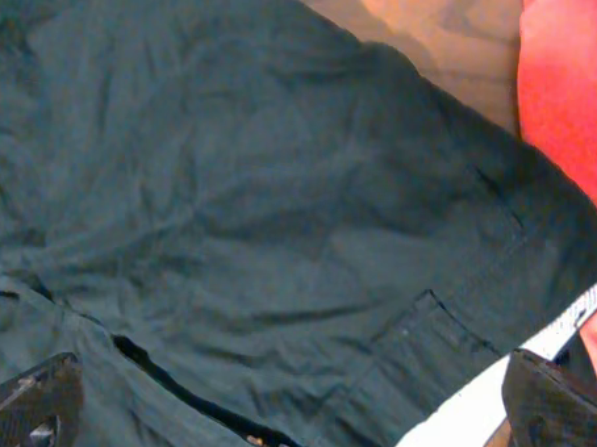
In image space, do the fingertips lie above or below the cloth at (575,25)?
below

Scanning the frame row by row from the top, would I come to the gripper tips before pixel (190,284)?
no

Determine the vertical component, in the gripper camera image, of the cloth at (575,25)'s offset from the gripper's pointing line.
7.6 centimeters up

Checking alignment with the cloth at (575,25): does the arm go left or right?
right

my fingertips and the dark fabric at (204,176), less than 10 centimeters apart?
no

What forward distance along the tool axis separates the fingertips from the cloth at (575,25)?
17.0 centimeters

